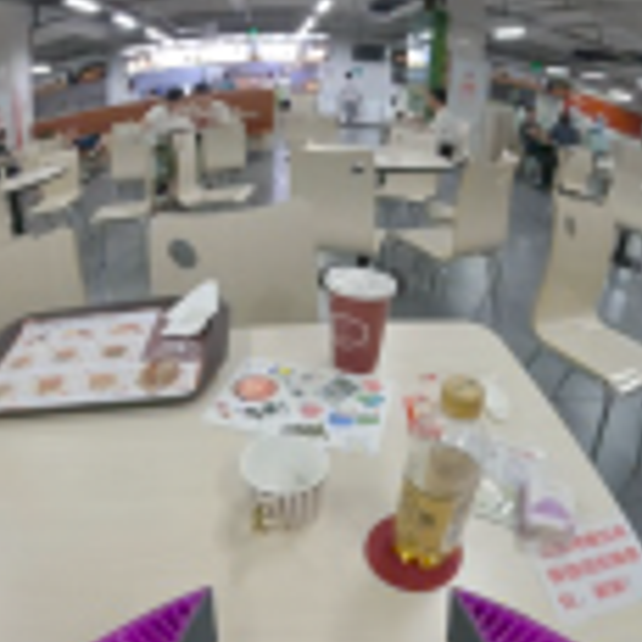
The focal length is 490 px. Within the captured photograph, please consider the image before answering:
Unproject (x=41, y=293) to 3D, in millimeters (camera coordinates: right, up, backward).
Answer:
(-597, 86, -929)

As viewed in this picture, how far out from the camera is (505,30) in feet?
21.530

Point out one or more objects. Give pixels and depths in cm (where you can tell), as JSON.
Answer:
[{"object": "tray", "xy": [86, 360], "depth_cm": 67.1}, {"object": "white table", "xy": [103, 549], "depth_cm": 38.7}, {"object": "small clear glass", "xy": [287, 477]}, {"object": "red paper cup", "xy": [360, 321], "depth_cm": 61.1}]

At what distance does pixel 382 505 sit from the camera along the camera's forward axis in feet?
1.477

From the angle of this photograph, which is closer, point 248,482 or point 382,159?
point 248,482

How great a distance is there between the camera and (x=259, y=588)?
0.363 meters

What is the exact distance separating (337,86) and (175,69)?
2.545 m

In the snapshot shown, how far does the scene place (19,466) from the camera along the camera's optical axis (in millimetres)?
480

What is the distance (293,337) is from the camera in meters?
0.738

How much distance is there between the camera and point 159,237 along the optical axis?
932 millimetres

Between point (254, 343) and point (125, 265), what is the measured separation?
9.079 feet

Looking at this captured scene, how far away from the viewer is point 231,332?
751mm

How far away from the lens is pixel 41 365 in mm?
665

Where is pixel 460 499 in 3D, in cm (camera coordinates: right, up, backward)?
(10.4, -13.0, -33.5)

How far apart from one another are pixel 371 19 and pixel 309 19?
95.6 centimetres

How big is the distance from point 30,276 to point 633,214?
11.256 feet

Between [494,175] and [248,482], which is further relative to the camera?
[494,175]

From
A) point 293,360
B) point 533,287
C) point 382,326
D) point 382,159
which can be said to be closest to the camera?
point 382,326
